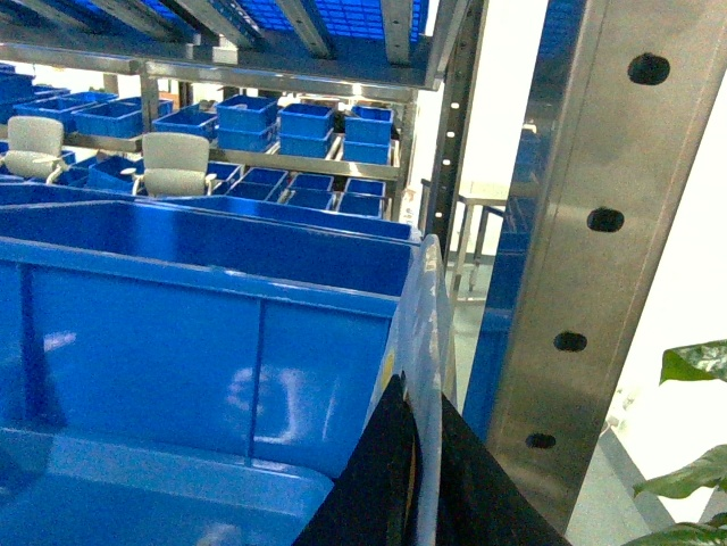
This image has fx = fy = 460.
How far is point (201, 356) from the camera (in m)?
0.366
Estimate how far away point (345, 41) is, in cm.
83.7
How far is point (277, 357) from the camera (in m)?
0.362
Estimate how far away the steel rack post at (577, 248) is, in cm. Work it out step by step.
Real span ~ 4.9 cm
Edge pixels: (532, 237), (655, 269)
Apparent span = sqrt((655 - 532)**2 + (269 - 237)**2) = 127 px
Distance from the camera = focal length * real span / apparent span = 460 * 4.9 / 127 = 17.7 cm
